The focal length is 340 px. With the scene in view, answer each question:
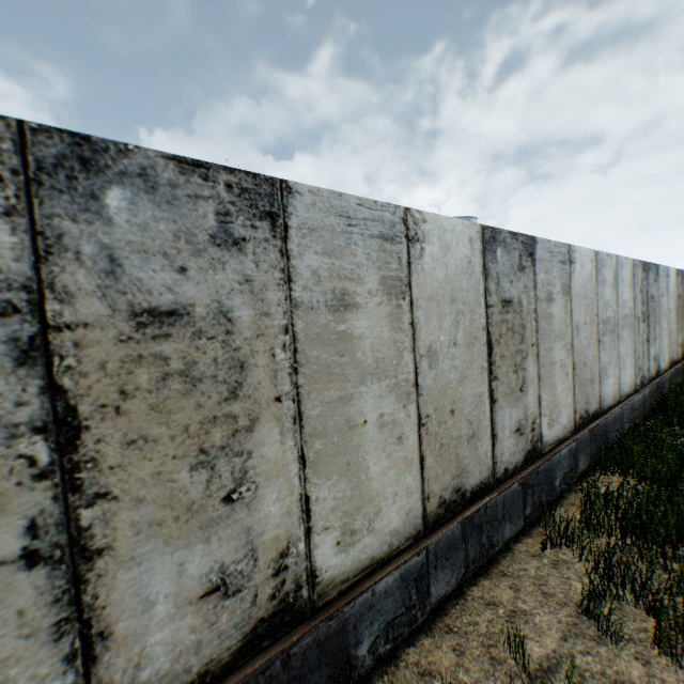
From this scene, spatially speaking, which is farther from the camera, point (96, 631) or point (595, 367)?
point (595, 367)

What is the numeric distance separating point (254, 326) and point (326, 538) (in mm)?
1592

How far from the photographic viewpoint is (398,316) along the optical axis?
289 centimetres

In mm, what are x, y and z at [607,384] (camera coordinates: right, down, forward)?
(4981, 792, 6414)

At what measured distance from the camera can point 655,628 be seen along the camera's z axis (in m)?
2.92

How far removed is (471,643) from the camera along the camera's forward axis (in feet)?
9.73

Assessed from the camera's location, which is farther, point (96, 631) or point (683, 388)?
point (683, 388)

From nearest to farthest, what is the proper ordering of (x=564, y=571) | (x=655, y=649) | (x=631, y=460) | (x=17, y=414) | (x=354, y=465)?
(x=17, y=414), (x=354, y=465), (x=655, y=649), (x=564, y=571), (x=631, y=460)

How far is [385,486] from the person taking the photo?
110 inches

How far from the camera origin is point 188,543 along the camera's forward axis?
187 cm

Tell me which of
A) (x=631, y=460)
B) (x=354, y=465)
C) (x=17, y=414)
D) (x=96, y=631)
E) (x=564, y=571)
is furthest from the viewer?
(x=631, y=460)

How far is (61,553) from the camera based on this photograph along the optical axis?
1.54 m

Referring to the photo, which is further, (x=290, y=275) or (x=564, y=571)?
(x=564, y=571)

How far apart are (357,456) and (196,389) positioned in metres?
1.33

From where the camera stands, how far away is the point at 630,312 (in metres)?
7.35

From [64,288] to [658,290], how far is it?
12316mm

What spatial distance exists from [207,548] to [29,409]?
1.15m

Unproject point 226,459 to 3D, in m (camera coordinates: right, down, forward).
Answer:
(-0.68, 0.68, 2.00)

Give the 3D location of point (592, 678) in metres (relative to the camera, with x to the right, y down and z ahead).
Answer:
(1.93, 2.58, 2.63)

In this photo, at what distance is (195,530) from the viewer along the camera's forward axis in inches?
74.5

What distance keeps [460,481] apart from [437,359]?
4.27 feet

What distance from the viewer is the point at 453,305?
338 centimetres

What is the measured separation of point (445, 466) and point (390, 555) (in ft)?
3.09
